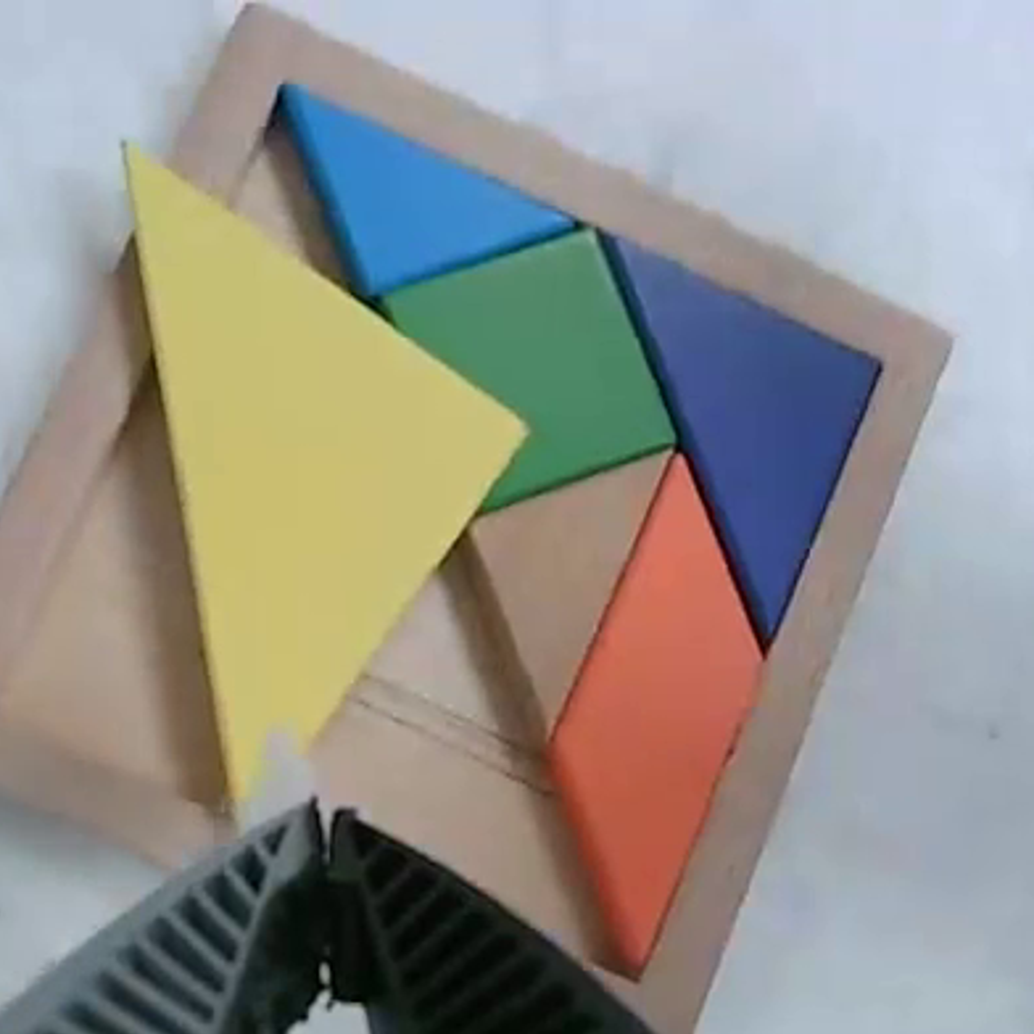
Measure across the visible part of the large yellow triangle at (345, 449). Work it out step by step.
Physical size ≈ 4.9 cm
Endpoints: (175, 478), (519, 420)
Apparent size = sqrt((519 - 175)^2 + (478 - 420)^2) = 349 px
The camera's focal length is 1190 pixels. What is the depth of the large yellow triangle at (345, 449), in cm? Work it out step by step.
Distance = focal length * physical size / apparent size = 1190 * 4.9 / 349 = 16.7 cm
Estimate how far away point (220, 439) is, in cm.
16.2
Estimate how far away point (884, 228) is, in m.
0.19
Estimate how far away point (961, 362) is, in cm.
18.8
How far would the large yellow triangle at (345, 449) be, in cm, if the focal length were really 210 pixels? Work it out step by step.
Distance = focal length * physical size / apparent size = 210 * 4.9 / 349 = 2.9 cm
